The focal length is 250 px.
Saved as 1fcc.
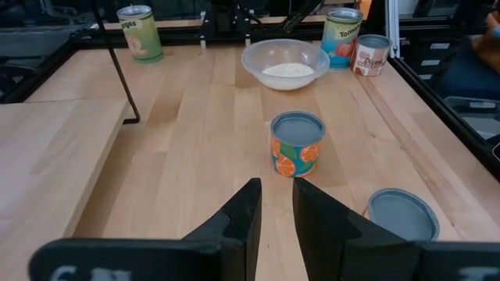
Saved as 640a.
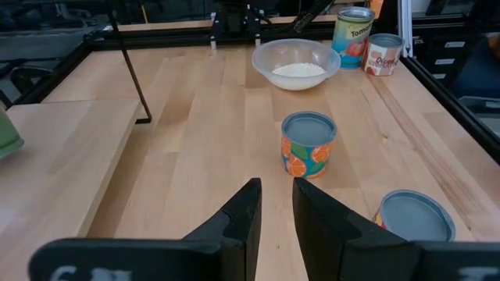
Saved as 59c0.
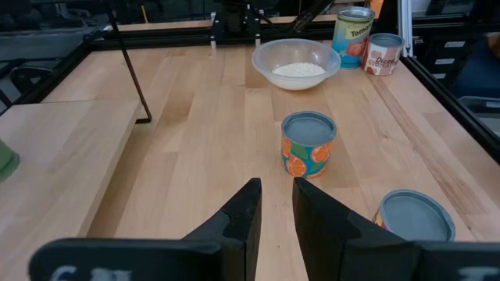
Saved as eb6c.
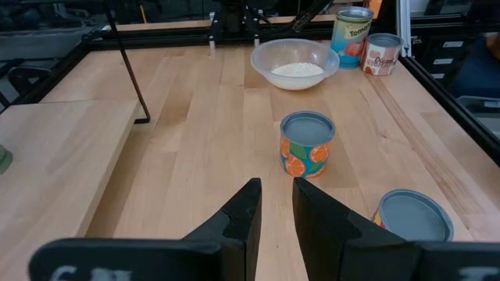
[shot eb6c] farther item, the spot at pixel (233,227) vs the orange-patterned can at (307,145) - The orange-patterned can at (307,145)
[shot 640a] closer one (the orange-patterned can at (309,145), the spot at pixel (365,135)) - The orange-patterned can at (309,145)
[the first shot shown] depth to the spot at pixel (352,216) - 7.0 cm
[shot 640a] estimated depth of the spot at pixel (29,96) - 45.9 cm
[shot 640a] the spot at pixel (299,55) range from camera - 50.2 cm
